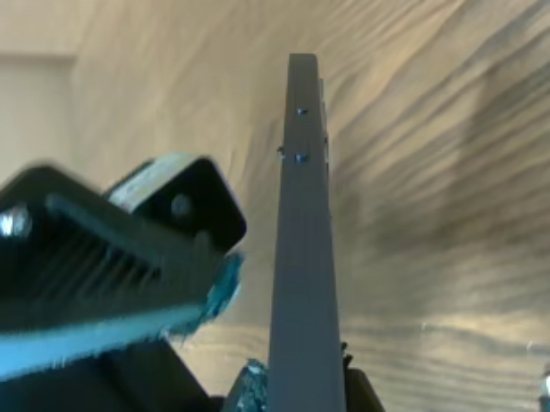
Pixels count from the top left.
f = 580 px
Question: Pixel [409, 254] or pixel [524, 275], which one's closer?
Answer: Pixel [524, 275]

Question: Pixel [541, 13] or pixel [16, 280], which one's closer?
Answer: Pixel [16, 280]

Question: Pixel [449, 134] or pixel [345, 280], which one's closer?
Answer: Pixel [449, 134]

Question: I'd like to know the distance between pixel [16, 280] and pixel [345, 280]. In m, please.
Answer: 0.189 m

